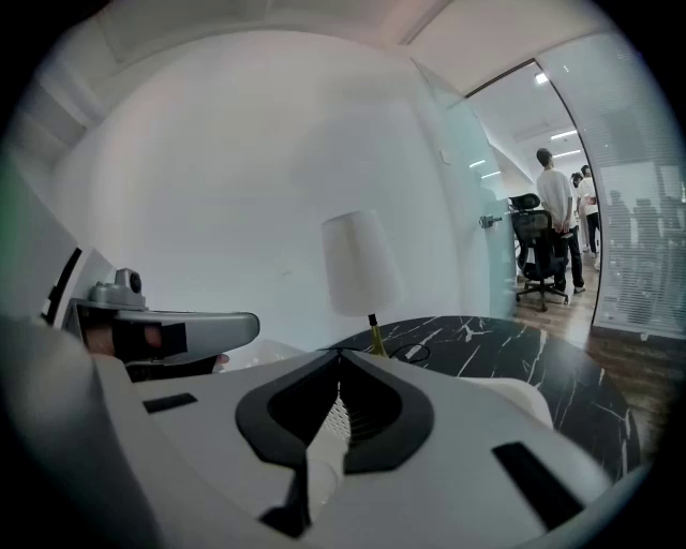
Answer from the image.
At what distance from the camera does the spot at (317, 322) appear in metres? A rough figure will do.
0.53

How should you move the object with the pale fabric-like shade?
Grip it by its thin stem rather than the shade, and keep its cord from snagging.

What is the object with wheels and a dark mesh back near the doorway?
An office chair

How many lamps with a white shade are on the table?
One

how much farther is the spot at (253, 209) compared to the spot at (359, 262)
Give it in metres. A rough figure will do.
0.19

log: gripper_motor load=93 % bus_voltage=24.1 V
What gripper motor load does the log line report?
The log line reports a gripper motor load of 93 %.

How far away from the viewer does the spot at (293, 305) sit in metres? A rough figure will do.
0.50

Tell me the distance from the viewpoint to the spot at (448, 347). Give it in metres. A rough figure will do.
0.37

